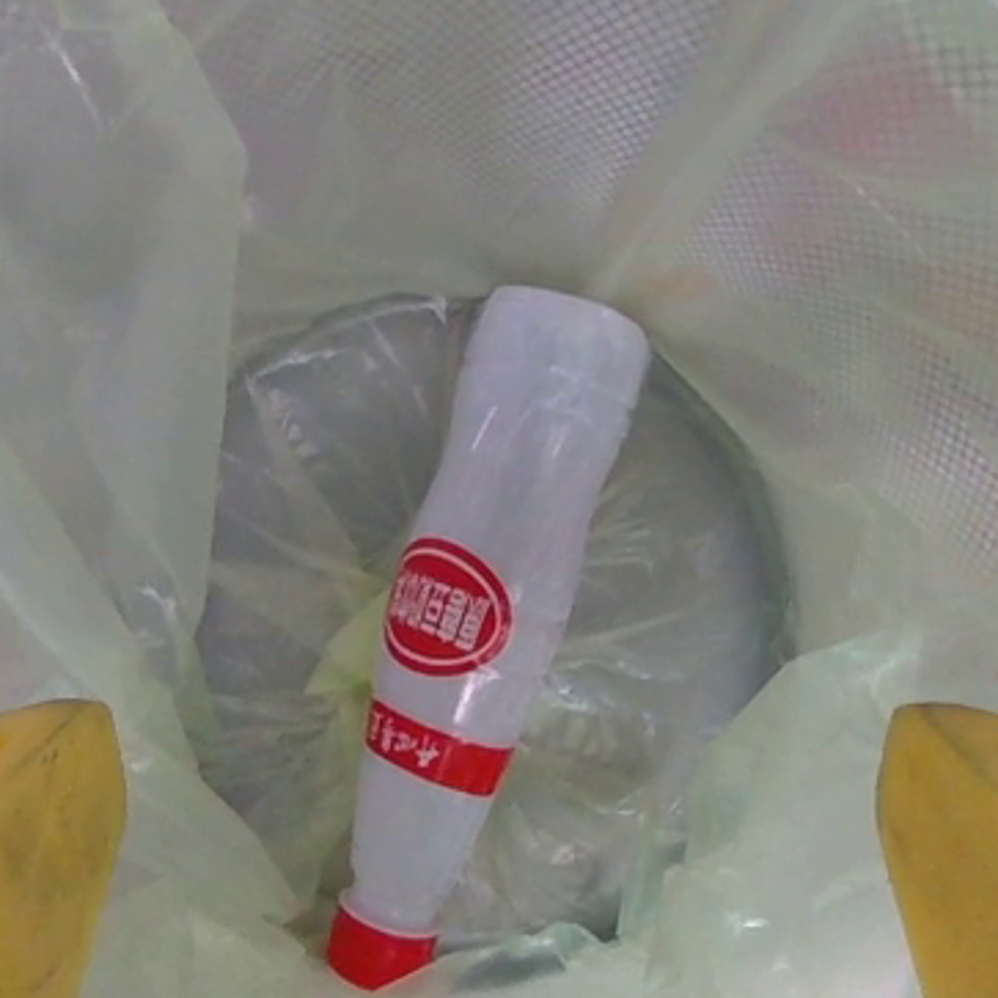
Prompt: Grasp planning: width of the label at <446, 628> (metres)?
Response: 0.036 meters.

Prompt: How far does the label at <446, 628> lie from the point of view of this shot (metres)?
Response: 0.304 meters.

